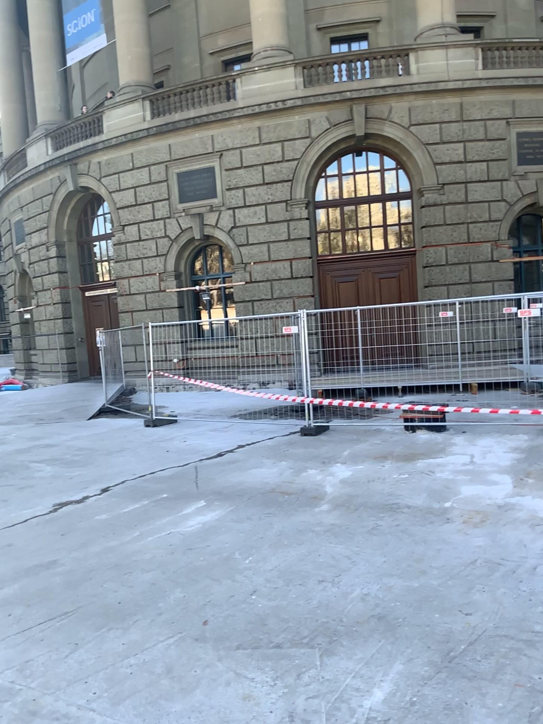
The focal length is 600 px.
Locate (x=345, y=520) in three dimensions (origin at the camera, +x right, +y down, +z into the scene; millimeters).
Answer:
(618, 1375, 4953)

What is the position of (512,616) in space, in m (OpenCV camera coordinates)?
(1.29, 1.41, 3.21)

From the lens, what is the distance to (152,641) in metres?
3.11

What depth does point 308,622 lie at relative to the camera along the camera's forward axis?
10.7ft

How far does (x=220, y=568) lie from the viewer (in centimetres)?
407

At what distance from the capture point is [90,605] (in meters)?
3.58

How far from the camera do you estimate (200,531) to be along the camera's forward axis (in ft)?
15.9

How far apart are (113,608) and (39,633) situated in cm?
42

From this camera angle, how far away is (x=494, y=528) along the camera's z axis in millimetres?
4559

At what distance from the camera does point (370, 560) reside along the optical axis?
4.09 metres

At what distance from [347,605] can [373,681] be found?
0.74 m

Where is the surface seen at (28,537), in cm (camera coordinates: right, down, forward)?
(-199, 151, 493)

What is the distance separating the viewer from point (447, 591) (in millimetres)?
3551

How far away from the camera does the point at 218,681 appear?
2.73 meters
